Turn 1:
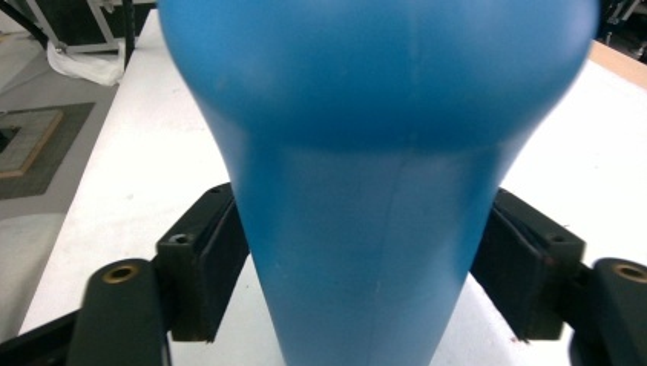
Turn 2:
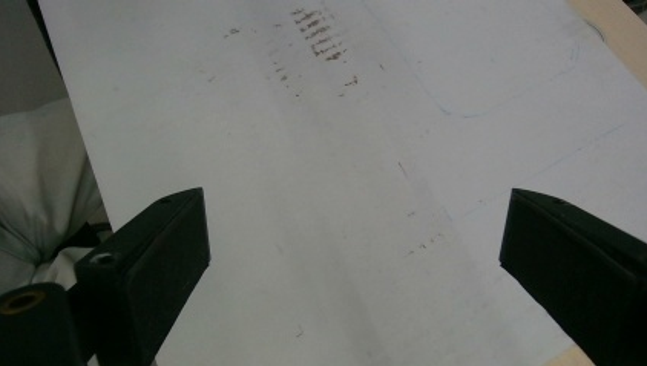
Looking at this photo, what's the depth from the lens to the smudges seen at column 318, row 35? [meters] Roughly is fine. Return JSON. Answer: {"answer_m": 0.33}
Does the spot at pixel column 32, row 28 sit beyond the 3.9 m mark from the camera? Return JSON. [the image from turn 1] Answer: {"answer": false}
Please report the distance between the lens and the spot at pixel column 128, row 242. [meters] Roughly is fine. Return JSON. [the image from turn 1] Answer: {"answer_m": 0.21}
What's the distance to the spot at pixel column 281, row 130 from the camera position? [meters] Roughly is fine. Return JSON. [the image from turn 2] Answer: {"answer_m": 0.30}
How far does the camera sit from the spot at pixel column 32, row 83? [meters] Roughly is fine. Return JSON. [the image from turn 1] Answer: {"answer_m": 1.69}
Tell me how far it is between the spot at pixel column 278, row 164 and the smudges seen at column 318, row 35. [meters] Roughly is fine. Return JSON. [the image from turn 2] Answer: {"answer_m": 0.14}
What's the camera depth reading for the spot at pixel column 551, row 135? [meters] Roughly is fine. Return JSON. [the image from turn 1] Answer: {"answer_m": 0.27}
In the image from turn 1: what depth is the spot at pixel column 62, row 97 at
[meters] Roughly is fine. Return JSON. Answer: {"answer_m": 1.59}
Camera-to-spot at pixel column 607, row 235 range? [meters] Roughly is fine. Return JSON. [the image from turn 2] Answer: {"answer_m": 0.07}
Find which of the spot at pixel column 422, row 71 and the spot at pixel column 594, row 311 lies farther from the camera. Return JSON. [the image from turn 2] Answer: {"answer": "spot at pixel column 422, row 71"}
